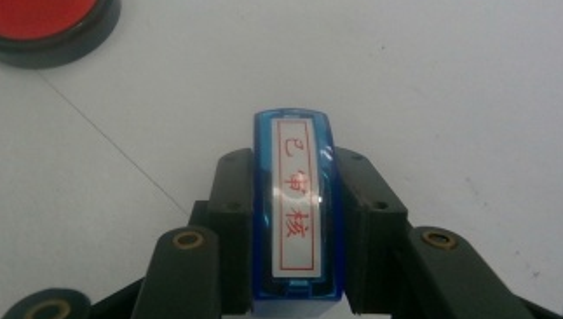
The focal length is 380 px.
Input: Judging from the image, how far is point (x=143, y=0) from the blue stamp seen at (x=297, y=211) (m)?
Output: about 0.153 meters
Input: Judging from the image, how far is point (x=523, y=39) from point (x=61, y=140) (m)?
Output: about 0.220 meters
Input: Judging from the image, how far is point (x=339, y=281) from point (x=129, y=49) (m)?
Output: about 0.144 meters
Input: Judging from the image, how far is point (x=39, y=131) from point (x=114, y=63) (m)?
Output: about 0.044 meters
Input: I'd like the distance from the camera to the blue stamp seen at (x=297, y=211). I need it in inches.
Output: about 3.4 inches
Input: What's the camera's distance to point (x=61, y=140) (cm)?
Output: about 15.2 centimeters
